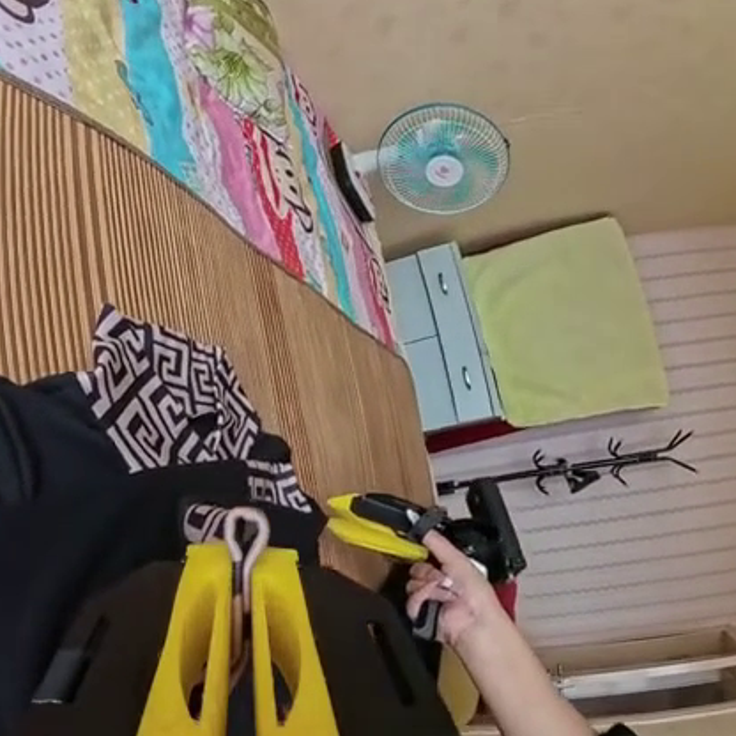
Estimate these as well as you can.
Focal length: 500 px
[request] What's the camera's distance to pixel [570, 653] (feet)?
[reply] It's 9.3 ft away.
[request] Hey, which is nearer the camera, pixel [262, 457] or pixel [586, 400]?
[reply] The nearer one is pixel [262, 457].
[request] How far are pixel [570, 250] and pixel [262, 457] from each other (feet)?
[reply] Just about 9.3 ft.
[request] distance from camera to pixel [298, 301] (feet)?
[reply] I'd estimate 3.1 ft.
[request] What depth would a depth sensor at the camera report for pixel [457, 453] (feet)?
[reply] Somewhere near 10.3 ft.
